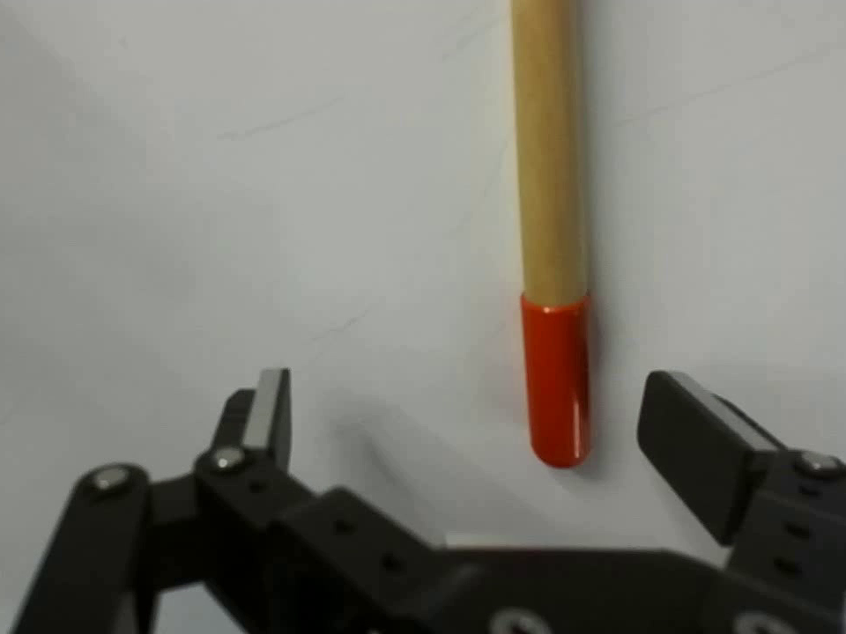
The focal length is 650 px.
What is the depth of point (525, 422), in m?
0.175
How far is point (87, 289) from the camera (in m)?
0.173
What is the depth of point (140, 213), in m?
0.161
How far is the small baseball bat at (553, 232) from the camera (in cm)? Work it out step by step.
Real size ≈ 1.4 cm
Endpoints: (519, 234), (585, 232)
Apparent size = √((585 − 519)² + (234 − 232)²) = 66 px
Depth = focal length × real size / apparent size = 650 × 1.4 / 66 = 13.8 cm
